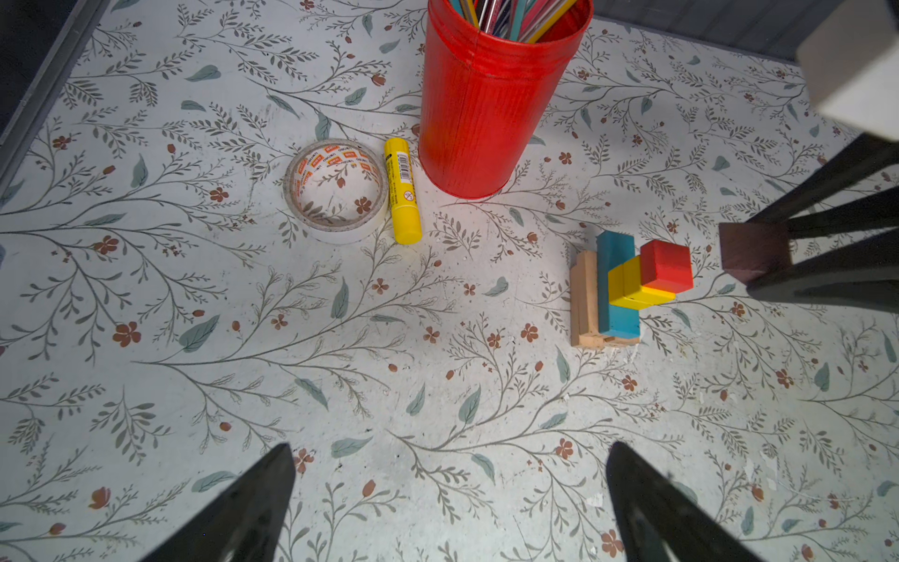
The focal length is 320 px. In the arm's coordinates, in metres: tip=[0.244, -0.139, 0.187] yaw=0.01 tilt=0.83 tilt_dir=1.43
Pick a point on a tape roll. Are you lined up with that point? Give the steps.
Tape roll: pixel (335, 189)
Spot straight below the gripper: (413, 426)
Gap right in the image ≈ -0.082 m
Gap up in the image ≈ 0.203 m
Image right, in the arm's axes = (cos(yaw), sin(yaw)) = (cos(0.01), sin(0.01)) = (1.000, 0.010)
Image up, in the arm's axes = (-sin(yaw), cos(yaw)) = (-0.010, 1.000)
Move = gap right * image right + gap up * image up = -0.082 * (1.000, 0.010) + 0.203 * (-0.010, 1.000) = (-0.084, 0.202) m
Target = tip + move = (0.244, -0.139) + (-0.084, 0.202) = (0.160, 0.063) m
Distance to move = sqrt((-0.084)^2 + 0.202^2) = 0.219 m
Lined up (within 0.02 m)? 0.219 >= 0.02, so no
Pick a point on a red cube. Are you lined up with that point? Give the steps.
Red cube: pixel (666, 265)
Spot straight below the gripper: (413, 426)
Gap right in the image ≈ 0.173 m
Gap up in the image ≈ 0.102 m
Image right, in the arm's axes = (cos(yaw), sin(yaw)) = (cos(0.01), sin(0.01)) = (1.000, 0.010)
Image up, in the arm's axes = (-sin(yaw), cos(yaw)) = (-0.010, 1.000)
Move = gap right * image right + gap up * image up = 0.173 * (1.000, 0.010) + 0.102 * (-0.010, 1.000) = (0.172, 0.104) m
Target = tip + move = (0.244, -0.139) + (0.172, 0.104) = (0.416, -0.035) m
Distance to move = sqrt(0.172^2 + 0.104^2) = 0.201 m
Lined up (within 0.02 m)? 0.201 >= 0.02, so no
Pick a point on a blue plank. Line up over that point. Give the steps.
Blue plank: pixel (618, 324)
Spot straight below the gripper: (413, 426)
Gap right in the image ≈ 0.169 m
Gap up in the image ≈ 0.074 m
Image right, in the arm's axes = (cos(yaw), sin(yaw)) = (cos(0.01), sin(0.01)) = (1.000, 0.010)
Image up, in the arm's axes = (-sin(yaw), cos(yaw)) = (-0.010, 1.000)
Move = gap right * image right + gap up * image up = 0.169 * (1.000, 0.010) + 0.074 * (-0.010, 1.000) = (0.168, 0.076) m
Target = tip + move = (0.244, -0.139) + (0.168, 0.076) = (0.412, -0.063) m
Distance to move = sqrt(0.168^2 + 0.076^2) = 0.184 m
Lined up to begin with (within 0.02 m)? 0.184 >= 0.02, so no
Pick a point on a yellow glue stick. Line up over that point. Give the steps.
Yellow glue stick: pixel (403, 194)
Spot straight below the gripper: (413, 426)
Gap right in the image ≈ -0.016 m
Gap up in the image ≈ 0.187 m
Image right, in the arm's axes = (cos(yaw), sin(yaw)) = (cos(0.01), sin(0.01)) = (1.000, 0.010)
Image up, in the arm's axes = (-sin(yaw), cos(yaw)) = (-0.010, 1.000)
Move = gap right * image right + gap up * image up = -0.016 * (1.000, 0.010) + 0.187 * (-0.010, 1.000) = (-0.018, 0.187) m
Target = tip + move = (0.244, -0.139) + (-0.018, 0.187) = (0.226, 0.048) m
Distance to move = sqrt((-0.018)^2 + 0.187^2) = 0.188 m
Lined up to begin with (within 0.02 m)? 0.188 >= 0.02, so no
